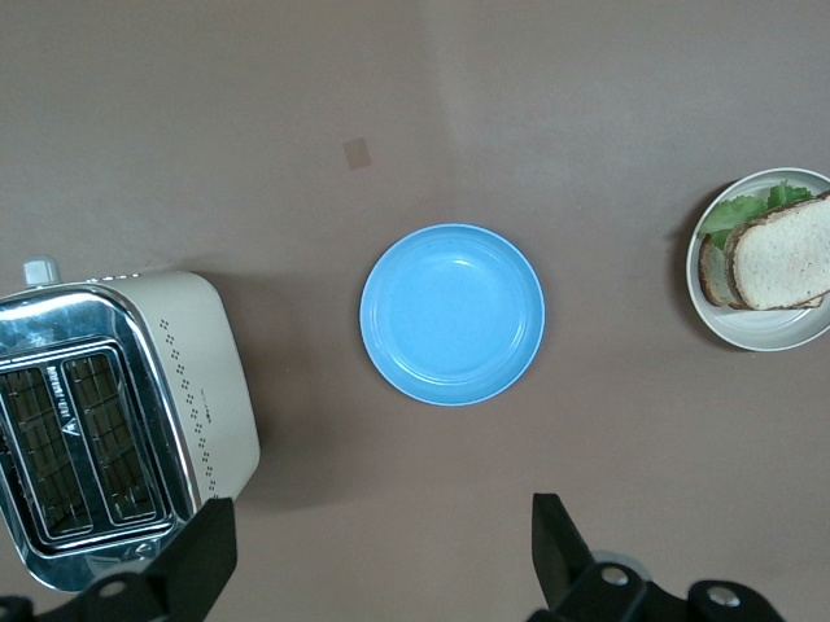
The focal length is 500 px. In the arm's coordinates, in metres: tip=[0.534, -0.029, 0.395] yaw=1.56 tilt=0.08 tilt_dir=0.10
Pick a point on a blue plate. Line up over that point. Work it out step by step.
Blue plate: pixel (451, 316)
Going straight down, the gripper lands at: (407, 315)
Error right in the picture ≈ 0.050 m
Error up in the picture ≈ -0.002 m
Picture right, in the arm's axes = (cos(yaw), sin(yaw)) = (cos(1.56), sin(1.56)) = (0.011, 1.000)
Picture up, in the arm's axes = (-sin(yaw), cos(yaw)) = (-1.000, 0.011)
Move = error right × picture right + error up × picture up = 0.050 × (0.011, 1.000) + (-0.002) × (-1.000, 0.011) = (0.003, 0.050) m
Target = tip + move = (0.534, -0.029) + (0.003, 0.050) = (0.537, 0.021) m
Distance to move = √(0.003² + 0.050²) = 0.050 m
Lined up already (within 0.02 m)? 0.050 ≥ 0.02, so no
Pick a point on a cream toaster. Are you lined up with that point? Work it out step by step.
Cream toaster: pixel (195, 390)
Going straight down, the gripper lands at: (407, 315)
Error right in the picture ≈ -0.181 m
Error up in the picture ≈ -0.041 m
Picture right, in the arm's axes = (cos(yaw), sin(yaw)) = (cos(1.56), sin(1.56)) = (0.011, 1.000)
Picture up, in the arm's axes = (-sin(yaw), cos(yaw)) = (-1.000, 0.011)
Move = error right × picture right + error up × picture up = -0.181 × (0.011, 1.000) + (-0.041) × (-1.000, 0.011) = (0.039, -0.181) m
Target = tip + move = (0.534, -0.029) + (0.039, -0.181) = (0.573, -0.210) m
Distance to move = √(0.039² + (-0.181)²) = 0.185 m
Lined up (within 0.02 m)? 0.185 ≥ 0.02, so no
